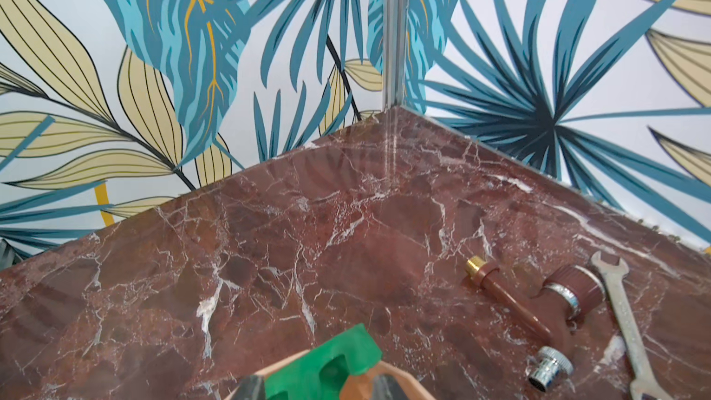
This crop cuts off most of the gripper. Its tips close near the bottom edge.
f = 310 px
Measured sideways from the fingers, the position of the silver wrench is 24.6 centimeters right.
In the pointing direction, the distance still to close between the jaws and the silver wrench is 9.6 centimeters.
